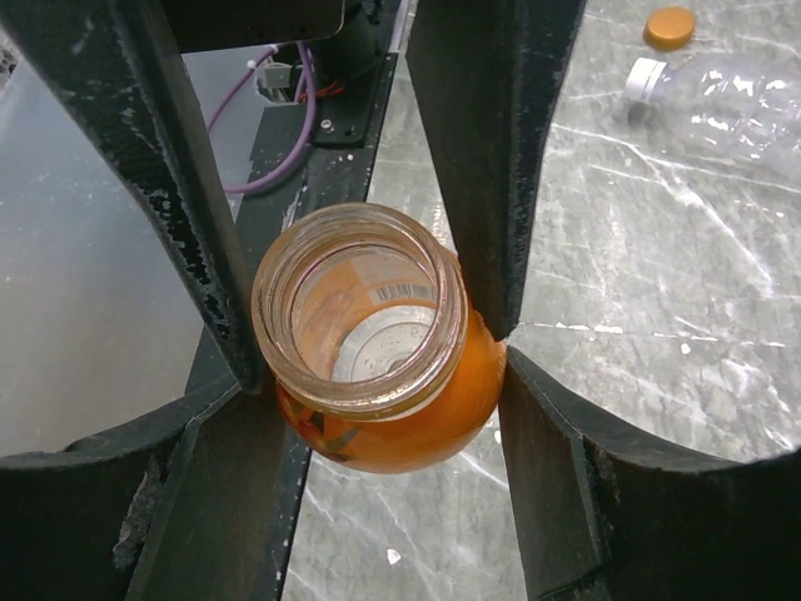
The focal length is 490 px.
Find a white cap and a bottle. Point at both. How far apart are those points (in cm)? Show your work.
White cap: pixel (646, 71), depth ≈ 37.4 cm
Bottle: pixel (352, 393), depth ≈ 8.4 cm
Offset in the image plane ≈ 26.9 cm
Depth offset = 37.4 − 8.4 = 29.0 cm
Total distance = √(offset in the image plane² + depth offset²) = √(26.9² + 29.0²) = 39.6 cm
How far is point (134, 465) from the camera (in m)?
0.067
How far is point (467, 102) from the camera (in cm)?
9.1
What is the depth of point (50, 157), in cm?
54.0
